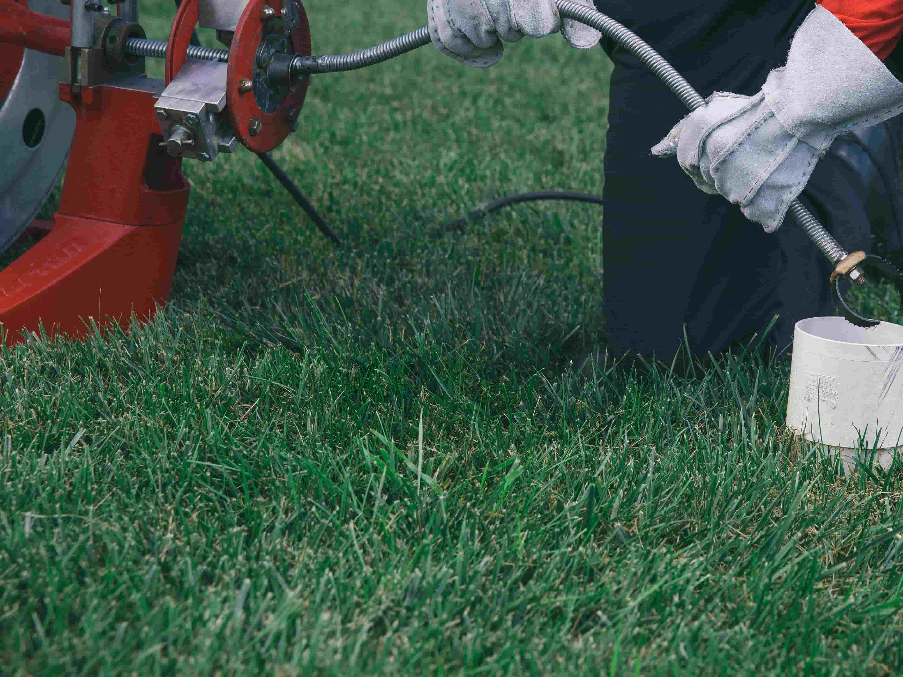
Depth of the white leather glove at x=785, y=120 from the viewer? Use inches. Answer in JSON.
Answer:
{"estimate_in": 63}
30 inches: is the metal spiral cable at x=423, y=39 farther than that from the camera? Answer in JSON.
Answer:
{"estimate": true}
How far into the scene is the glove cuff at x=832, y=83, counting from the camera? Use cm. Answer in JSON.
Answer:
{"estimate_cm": 160}
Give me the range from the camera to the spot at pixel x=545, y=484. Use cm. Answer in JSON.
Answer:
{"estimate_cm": 158}
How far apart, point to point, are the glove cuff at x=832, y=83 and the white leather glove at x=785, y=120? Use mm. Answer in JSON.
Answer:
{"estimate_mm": 54}
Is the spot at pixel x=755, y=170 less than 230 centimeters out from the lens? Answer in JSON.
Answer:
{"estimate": true}
